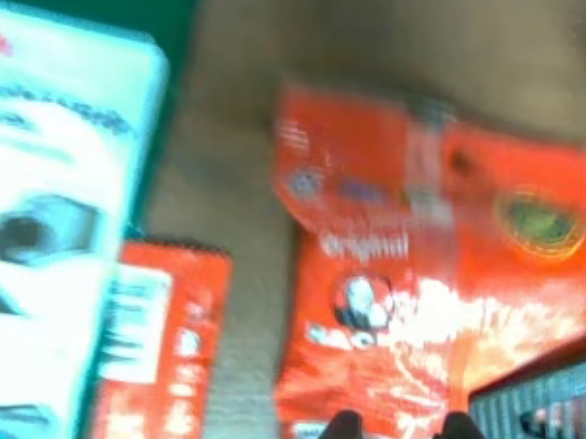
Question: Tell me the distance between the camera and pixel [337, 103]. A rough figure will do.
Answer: 202 mm

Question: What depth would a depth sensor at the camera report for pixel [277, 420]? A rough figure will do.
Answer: 204 mm

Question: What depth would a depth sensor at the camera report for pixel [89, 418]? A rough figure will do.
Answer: 189 mm

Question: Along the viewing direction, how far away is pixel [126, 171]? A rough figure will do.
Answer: 197 mm

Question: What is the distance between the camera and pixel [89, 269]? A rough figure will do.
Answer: 192 mm

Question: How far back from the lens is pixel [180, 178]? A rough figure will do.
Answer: 207 mm

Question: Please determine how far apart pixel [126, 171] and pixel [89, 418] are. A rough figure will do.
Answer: 72 mm

